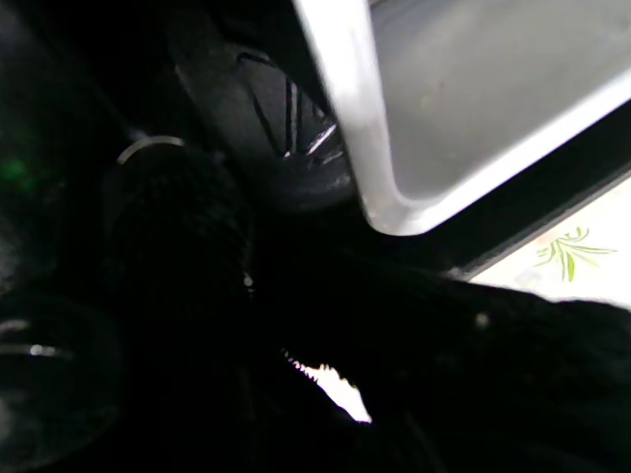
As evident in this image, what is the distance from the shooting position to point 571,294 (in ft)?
1.631

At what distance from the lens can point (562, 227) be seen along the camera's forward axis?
545 millimetres

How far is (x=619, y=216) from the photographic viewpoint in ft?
1.785

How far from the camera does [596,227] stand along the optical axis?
0.541 m
